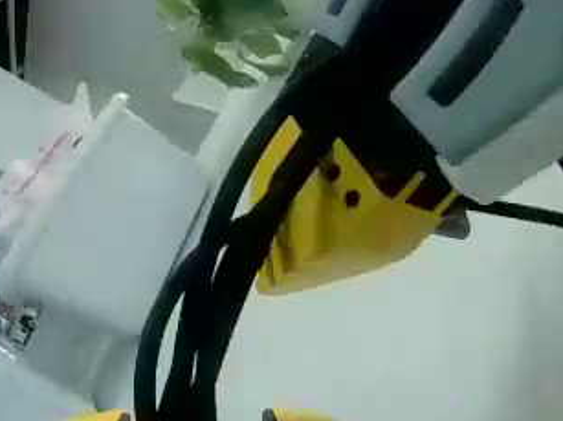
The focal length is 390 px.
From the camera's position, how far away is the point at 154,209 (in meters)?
0.628

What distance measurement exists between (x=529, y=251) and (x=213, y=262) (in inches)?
5.28

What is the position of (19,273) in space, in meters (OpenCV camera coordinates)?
(-0.368, 0.090, 0.453)

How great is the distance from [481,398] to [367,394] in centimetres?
6.4

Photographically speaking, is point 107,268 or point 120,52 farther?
point 120,52

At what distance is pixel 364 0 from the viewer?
0.279ft

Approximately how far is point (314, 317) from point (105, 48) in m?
3.367

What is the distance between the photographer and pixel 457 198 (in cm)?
7.4

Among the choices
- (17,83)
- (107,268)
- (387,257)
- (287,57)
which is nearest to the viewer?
(387,257)

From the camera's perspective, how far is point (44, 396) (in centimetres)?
46.9

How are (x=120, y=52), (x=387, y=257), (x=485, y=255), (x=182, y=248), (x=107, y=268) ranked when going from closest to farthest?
(x=387, y=257), (x=485, y=255), (x=107, y=268), (x=182, y=248), (x=120, y=52)

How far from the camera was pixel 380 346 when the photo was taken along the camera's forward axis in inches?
7.31

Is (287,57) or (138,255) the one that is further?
(287,57)

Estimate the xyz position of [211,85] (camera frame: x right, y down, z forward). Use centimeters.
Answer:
(-24.0, -45.8, 134.2)

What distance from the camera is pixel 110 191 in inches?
22.77

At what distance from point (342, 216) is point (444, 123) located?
0.029 metres

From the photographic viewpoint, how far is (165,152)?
66.9 cm

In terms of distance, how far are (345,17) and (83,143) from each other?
578 mm

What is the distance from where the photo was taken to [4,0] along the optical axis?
7.674 ft

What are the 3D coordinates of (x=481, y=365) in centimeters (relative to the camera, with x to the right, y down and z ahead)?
(8.4, 5.9, 13.3)

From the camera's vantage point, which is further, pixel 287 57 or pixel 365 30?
pixel 287 57

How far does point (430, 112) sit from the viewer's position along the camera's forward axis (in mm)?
67

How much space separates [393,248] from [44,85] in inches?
178.15
